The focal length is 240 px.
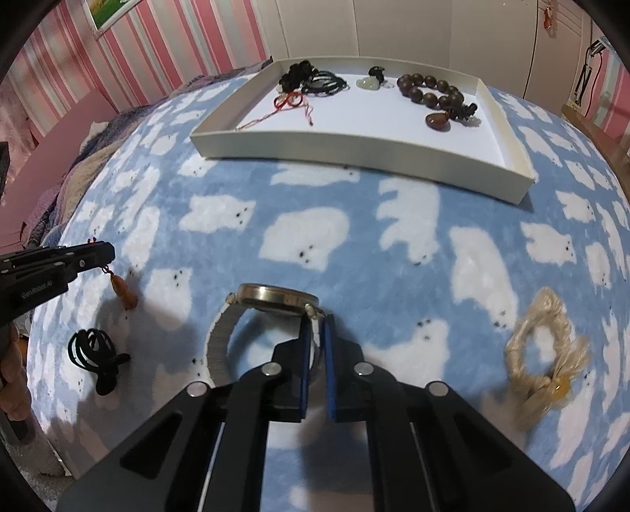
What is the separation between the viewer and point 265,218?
18.1 centimetres

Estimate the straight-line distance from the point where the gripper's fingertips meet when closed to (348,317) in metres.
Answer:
0.020

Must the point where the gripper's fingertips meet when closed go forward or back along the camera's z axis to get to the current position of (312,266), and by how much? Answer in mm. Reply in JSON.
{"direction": "forward", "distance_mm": 28}

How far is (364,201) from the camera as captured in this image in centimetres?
17.6

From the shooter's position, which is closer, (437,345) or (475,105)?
(437,345)

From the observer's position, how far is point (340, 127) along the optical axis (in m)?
0.225

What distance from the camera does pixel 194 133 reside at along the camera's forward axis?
21.2cm

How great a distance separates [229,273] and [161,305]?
65 mm

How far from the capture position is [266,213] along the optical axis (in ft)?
0.603

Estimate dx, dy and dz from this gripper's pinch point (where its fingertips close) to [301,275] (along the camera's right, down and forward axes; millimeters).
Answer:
(-10, -26, 26)

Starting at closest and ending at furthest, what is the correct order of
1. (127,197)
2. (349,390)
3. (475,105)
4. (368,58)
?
(349,390), (475,105), (127,197), (368,58)

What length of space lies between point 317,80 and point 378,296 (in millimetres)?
323

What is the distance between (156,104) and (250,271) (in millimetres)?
1817

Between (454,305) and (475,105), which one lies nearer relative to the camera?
(454,305)

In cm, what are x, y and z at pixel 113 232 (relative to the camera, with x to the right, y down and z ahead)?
(-23.8, -3.1, 21.2)

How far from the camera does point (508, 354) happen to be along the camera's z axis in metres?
0.103

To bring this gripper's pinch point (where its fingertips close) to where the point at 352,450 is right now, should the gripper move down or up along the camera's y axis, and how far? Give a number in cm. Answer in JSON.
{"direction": "down", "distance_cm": 6.8}

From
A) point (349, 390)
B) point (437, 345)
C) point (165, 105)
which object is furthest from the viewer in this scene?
point (165, 105)

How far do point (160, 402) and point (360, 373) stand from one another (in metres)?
0.148

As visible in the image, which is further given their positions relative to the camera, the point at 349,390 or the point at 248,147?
the point at 248,147

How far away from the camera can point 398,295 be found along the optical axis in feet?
0.457

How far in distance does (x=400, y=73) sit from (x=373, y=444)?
409 mm

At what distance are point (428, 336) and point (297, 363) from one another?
8.4 centimetres

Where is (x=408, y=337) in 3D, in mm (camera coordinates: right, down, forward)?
(53, 45, 127)

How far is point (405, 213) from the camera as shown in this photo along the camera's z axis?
0.545 ft

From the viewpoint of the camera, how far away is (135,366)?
0.451ft

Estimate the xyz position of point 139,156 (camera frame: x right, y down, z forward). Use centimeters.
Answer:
(-28.1, -16.4, 28.6)
